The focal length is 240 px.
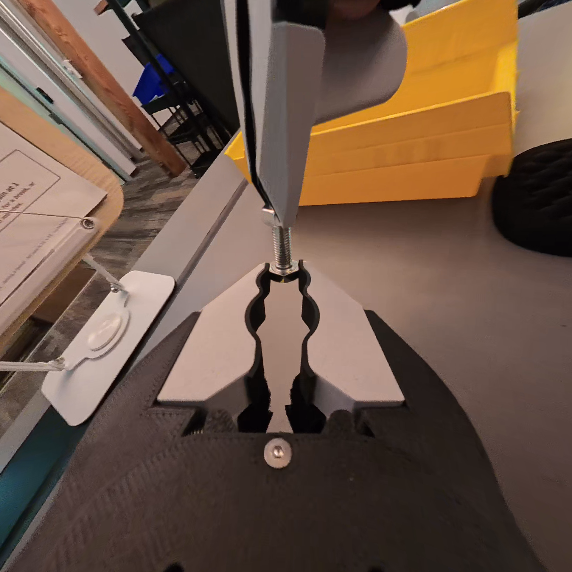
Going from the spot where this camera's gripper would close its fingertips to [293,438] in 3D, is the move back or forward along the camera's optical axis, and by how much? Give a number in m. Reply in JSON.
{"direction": "back", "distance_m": 0.100}

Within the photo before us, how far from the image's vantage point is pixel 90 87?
83.72 inches

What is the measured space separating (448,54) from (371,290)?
1.048ft

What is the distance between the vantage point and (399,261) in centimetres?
24.2

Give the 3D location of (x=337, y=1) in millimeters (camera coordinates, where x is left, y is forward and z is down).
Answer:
(-15, 71, -84)

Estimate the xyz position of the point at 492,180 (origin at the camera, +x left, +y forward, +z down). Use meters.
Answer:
(-0.214, 0.249, -0.109)

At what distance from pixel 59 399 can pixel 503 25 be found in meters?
0.716

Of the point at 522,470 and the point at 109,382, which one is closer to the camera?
the point at 522,470

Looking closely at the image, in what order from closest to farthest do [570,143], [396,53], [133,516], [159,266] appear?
[133,516] < [396,53] < [570,143] < [159,266]

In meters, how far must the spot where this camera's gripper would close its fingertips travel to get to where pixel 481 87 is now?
0.379

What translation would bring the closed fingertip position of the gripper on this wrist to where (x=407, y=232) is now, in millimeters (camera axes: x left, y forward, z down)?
(-130, 104, -43)

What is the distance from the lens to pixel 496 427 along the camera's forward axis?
0.151m

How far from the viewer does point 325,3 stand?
0.062 metres

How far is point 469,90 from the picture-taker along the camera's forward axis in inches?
12.33

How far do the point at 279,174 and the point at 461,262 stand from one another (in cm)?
20.4

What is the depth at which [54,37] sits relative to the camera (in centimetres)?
184.3

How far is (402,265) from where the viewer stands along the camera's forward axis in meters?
0.238

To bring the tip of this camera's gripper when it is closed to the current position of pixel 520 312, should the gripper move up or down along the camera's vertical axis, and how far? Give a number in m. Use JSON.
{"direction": "down", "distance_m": 0.034}

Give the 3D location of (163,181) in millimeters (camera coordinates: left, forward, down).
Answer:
(1477, 2899, -1265)

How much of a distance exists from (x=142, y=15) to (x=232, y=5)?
34.03 inches

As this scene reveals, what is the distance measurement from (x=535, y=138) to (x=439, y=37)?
168 millimetres

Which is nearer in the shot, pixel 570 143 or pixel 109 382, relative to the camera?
pixel 570 143

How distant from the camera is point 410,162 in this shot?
0.764 feet

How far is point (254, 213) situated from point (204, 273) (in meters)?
0.128

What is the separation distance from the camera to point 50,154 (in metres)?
0.259

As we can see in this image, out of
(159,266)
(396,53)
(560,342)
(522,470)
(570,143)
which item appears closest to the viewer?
(396,53)

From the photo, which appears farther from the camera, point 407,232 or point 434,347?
point 407,232
